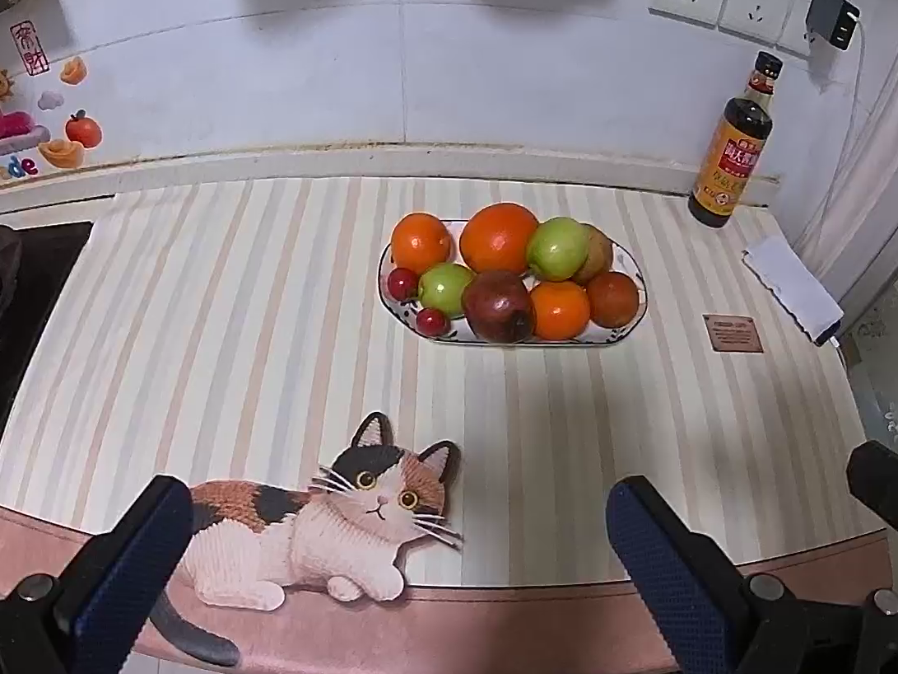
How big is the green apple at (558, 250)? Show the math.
True size ~ 5.7 cm
Endpoints: (558, 217), (558, 280)
Size in the image = 280 - 217 = 63 px
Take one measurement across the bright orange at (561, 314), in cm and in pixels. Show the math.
True size ~ 5.1 cm
Endpoints: (558, 283), (564, 339)
Size in the image = sqrt((564 - 558)**2 + (339 - 283)**2) = 56 px
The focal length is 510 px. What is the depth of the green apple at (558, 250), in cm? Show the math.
Depth = focal length * true size / size in the image = 510 * 5.7 / 63 = 46.1 cm
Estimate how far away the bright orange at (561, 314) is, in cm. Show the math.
Depth = focal length * true size / size in the image = 510 * 5.1 / 56 = 46.4 cm
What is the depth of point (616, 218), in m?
0.576
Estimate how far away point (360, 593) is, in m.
0.358
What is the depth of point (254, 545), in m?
0.380
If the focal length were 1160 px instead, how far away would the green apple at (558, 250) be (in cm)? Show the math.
Depth = focal length * true size / size in the image = 1160 * 5.7 / 63 = 105.0 cm
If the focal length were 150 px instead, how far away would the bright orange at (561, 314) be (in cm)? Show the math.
Depth = focal length * true size / size in the image = 150 * 5.1 / 56 = 13.7 cm
